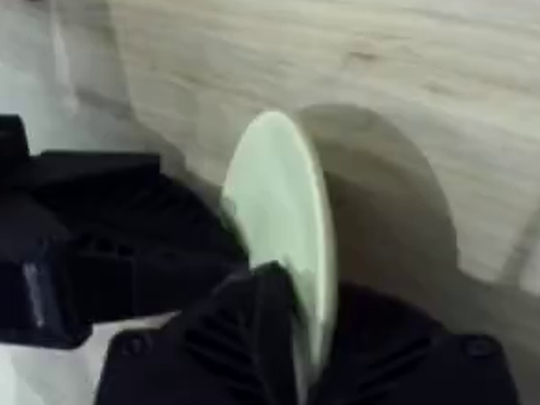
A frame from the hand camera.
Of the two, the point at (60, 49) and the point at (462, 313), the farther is the point at (60, 49).
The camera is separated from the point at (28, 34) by 14in.
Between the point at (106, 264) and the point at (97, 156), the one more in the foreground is the point at (106, 264).
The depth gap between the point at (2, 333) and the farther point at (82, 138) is 4in.
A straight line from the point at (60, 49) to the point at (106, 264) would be 6in long.
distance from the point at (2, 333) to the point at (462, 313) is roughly 6in
